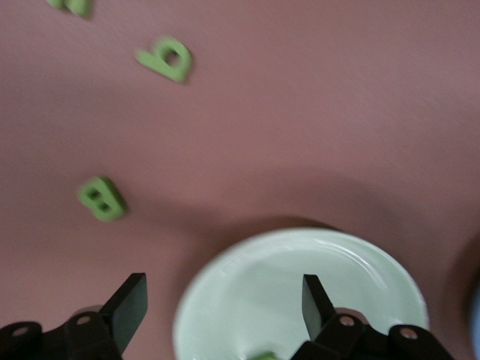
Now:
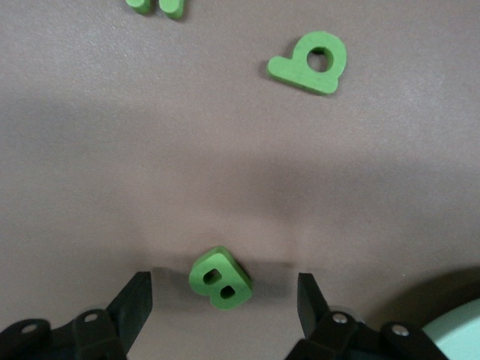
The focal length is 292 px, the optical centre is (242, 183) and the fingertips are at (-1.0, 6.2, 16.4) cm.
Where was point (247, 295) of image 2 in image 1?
[118, 212]
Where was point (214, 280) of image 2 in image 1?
[95, 197]
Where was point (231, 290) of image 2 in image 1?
[107, 207]
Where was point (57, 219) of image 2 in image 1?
out of view
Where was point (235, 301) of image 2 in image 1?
[109, 215]
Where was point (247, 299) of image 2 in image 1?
[118, 215]
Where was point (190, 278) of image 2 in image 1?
[78, 193]
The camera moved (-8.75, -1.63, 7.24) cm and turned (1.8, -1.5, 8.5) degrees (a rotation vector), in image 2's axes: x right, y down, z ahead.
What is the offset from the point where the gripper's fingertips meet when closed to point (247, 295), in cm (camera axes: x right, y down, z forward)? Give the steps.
Same point in image 1: (118, 212)
Lens distortion: small
Without the rotation = (118, 212) rotated by (-1.8, 1.5, -8.5) degrees = (133, 238)
Shift in x = 133 - 247 = -114 px
Pixels from centre = 133 - 242 = -109 px
Depth = (focal length * move right - pixels from centre * move ahead) / shift = (292 * (-8.75) - (-109) * 7.24) / (-114) = (-2555 - (-789.16)) / (-114) = -1765.84 / (-114) = 15.5 cm
Right of the camera = (x - centre x) * depth / focal length = (247 - 242) * 15.5 / 292 = 0.3 cm
Down from the camera = (y - centre y) * depth / focal length = (295 - 183) * 15.5 / 292 = 5.9 cm
Offset = (right, down, depth) - fingertips = (0.3, 5.9, 15.5) - (-1.0, 6.2, 16.4) = (1.3, -0.3, -0.9) cm
Would closing now pinch that exact spot? yes
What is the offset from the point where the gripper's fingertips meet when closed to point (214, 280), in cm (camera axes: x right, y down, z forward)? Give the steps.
Same point in image 1: (95, 197)
Lens distortion: small
Without the rotation = (95, 197) rotated by (-1.8, 1.5, -8.5) degrees = (108, 227)
Shift in x = 108 - 214 = -106 px
Pixels from centre = 108 - 242 = -134 px
Depth = (focal length * move right - pixels from centre * move ahead) / shift = (292 * (-8.75) - (-134) * 7.24) / (-106) = (-2555 - (-970.16)) / (-106) = -1584.84 / (-106) = 15.0 cm
Right of the camera = (x - centre x) * depth / focal length = (214 - 242) * 15.0 / 292 = -1.4 cm
Down from the camera = (y - centre y) * depth / focal length = (280 - 183) * 15.0 / 292 = 5.0 cm
Offset = (right, down, depth) - fingertips = (-1.4, 5.0, 15.0) - (-1.0, 6.2, 16.4) = (-0.4, -1.2, -1.4) cm
Would closing now pinch that exact spot? maybe
